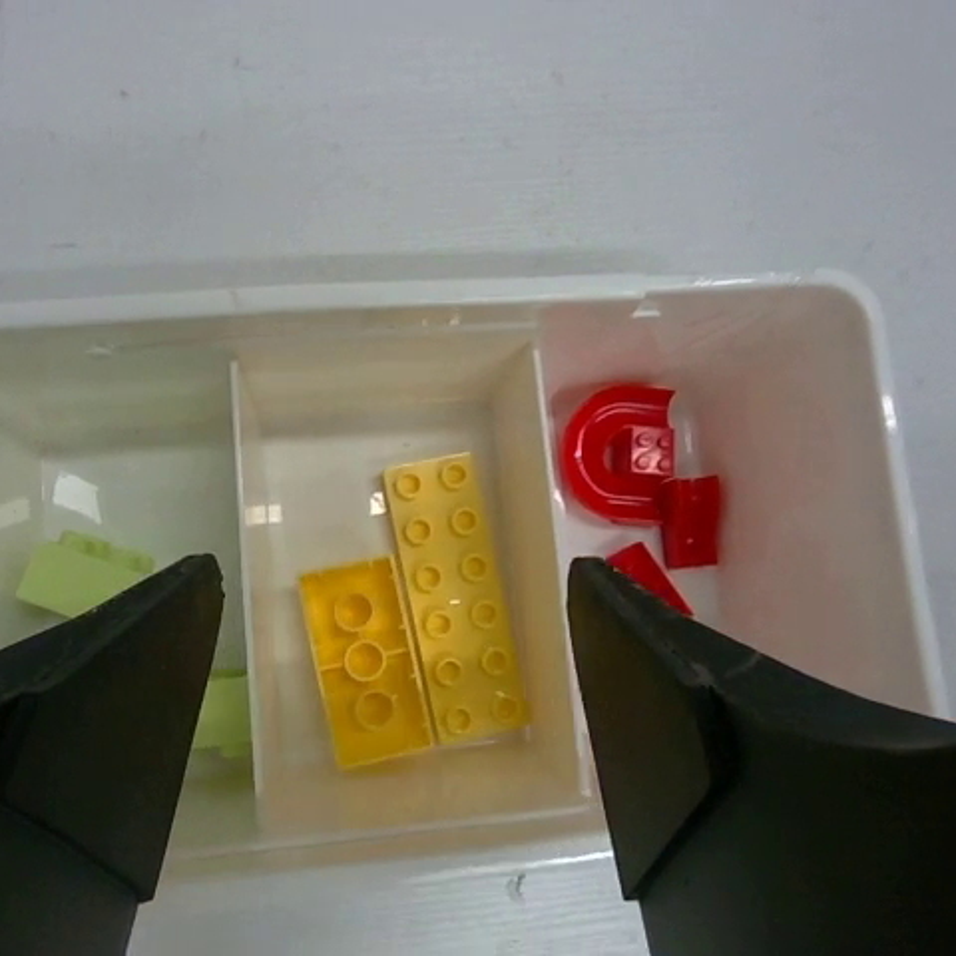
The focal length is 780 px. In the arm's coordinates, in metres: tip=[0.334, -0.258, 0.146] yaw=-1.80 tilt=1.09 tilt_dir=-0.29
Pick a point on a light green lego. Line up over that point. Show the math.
Light green lego: at (224, 725)
Where the gripper would land: (381, 604)
Offset right in the picture ≈ -0.046 m
Offset up in the picture ≈ -0.036 m
Picture right, in the arm's axes = (cos(yaw), sin(yaw)) = (cos(-1.80), sin(-1.80)) = (-0.227, -0.974)
Picture up, in the arm's axes = (-sin(yaw), cos(yaw)) = (0.974, -0.227)
Move = offset right × picture right + offset up × picture up = -0.046 × (-0.227, -0.974) + (-0.036) × (0.974, -0.227) = (-0.025, 0.053) m
Goal = tip + move = (0.334, -0.258) + (-0.025, 0.053) = (0.309, -0.205) m
Length of the move = √((-0.025)² + 0.053²) = 0.059 m
Lined up to begin with (within 0.02 m)? 0.059 ≥ 0.02, so no
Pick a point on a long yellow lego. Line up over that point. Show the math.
Long yellow lego: at (451, 568)
Where the gripper would land: (381, 604)
Offset right in the picture ≈ 0.024 m
Offset up in the picture ≈ 0.012 m
Picture right, in the arm's axes = (cos(yaw), sin(yaw)) = (cos(-1.80), sin(-1.80)) = (-0.227, -0.974)
Picture up, in the arm's axes = (-sin(yaw), cos(yaw)) = (0.974, -0.227)
Move = offset right × picture right + offset up × picture up = 0.024 × (-0.227, -0.974) + 0.012 × (0.974, -0.227) = (0.006, -0.026) m
Goal = tip + move = (0.334, -0.258) + (0.006, -0.026) = (0.340, -0.284) m
Length of the move = √(0.006² + (-0.026)²) = 0.027 m
Lined up to begin with (within 0.02 m)? 0.027 ≥ 0.02, so no
